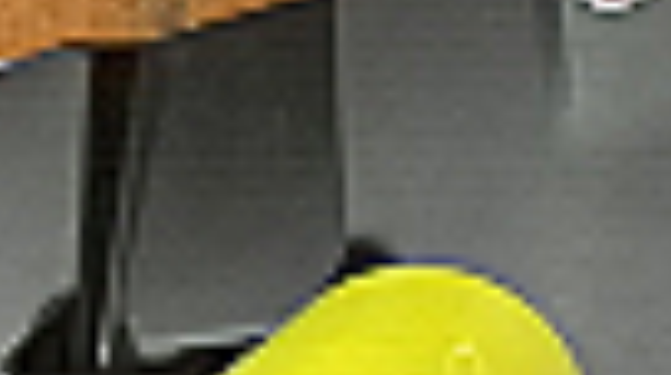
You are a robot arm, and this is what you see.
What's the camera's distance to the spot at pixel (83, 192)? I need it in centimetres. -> 61.6 centimetres
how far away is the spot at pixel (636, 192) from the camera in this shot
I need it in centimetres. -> 44.2 centimetres
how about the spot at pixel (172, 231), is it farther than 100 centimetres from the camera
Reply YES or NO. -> NO
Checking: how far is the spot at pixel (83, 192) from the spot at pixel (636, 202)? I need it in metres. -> 0.362 metres
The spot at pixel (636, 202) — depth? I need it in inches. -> 17.3 inches
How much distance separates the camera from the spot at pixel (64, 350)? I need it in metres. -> 0.599 metres
